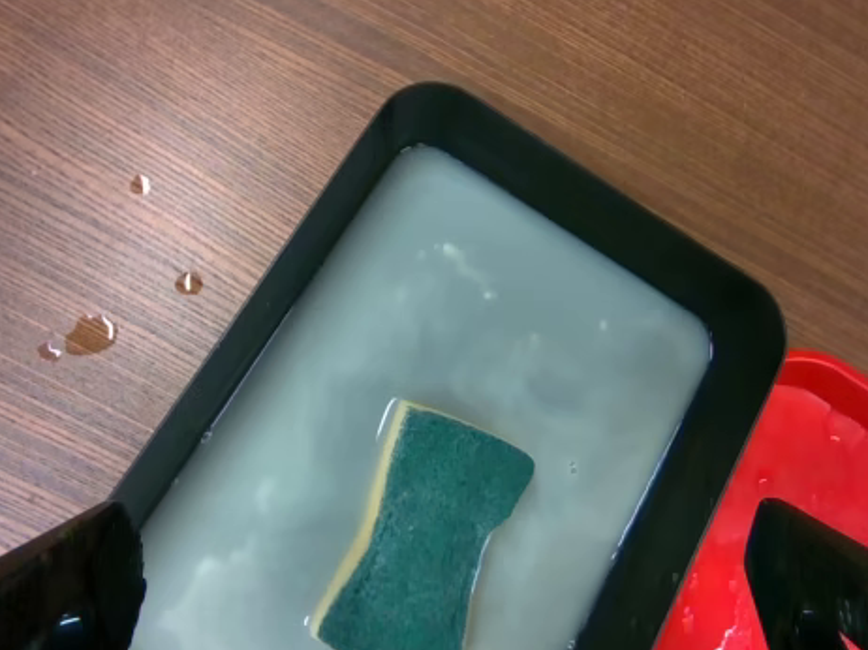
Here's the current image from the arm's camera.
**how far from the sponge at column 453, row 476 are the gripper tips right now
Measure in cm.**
13.2

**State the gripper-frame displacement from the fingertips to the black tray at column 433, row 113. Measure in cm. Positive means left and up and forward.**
0.5, 3.8, 19.4

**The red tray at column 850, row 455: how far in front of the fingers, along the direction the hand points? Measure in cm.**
15.5

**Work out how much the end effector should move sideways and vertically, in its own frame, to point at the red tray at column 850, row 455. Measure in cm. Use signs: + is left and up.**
-18.9, -10.9

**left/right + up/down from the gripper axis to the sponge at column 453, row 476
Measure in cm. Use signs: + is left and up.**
-0.4, -7.9

